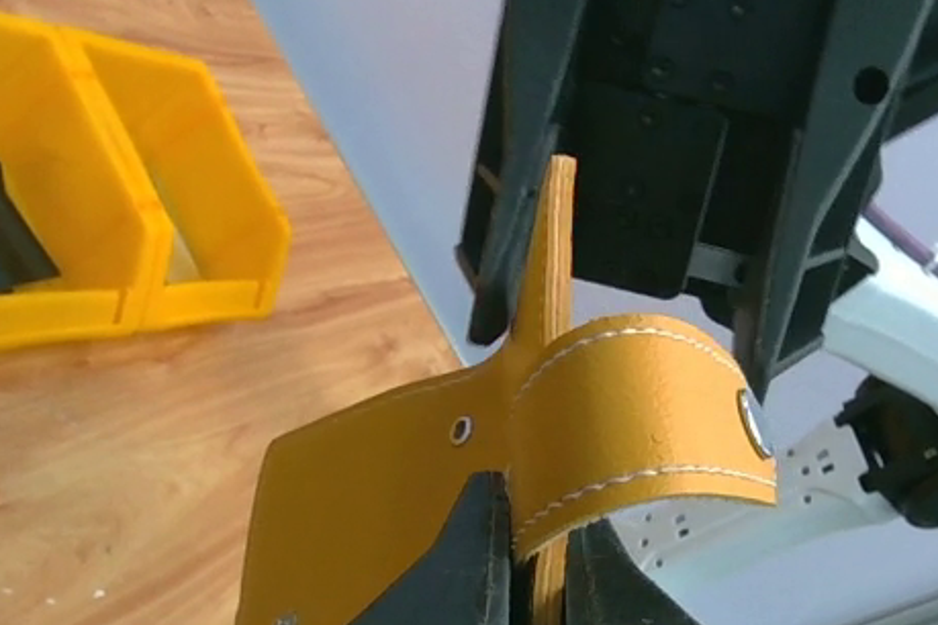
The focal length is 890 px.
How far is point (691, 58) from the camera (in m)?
0.21
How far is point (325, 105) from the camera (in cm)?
96.5
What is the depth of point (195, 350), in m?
0.59
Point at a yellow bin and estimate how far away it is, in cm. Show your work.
Pixel: (162, 92)
Opposite edges: (155, 49), (228, 319)
Size in the image = √((228 - 155)² + (319 - 49)²) = 280 px
True size ≈ 18.4 cm
Depth = focal length · true size / size in the image = 890 · 18.4 / 280 = 58.5 cm
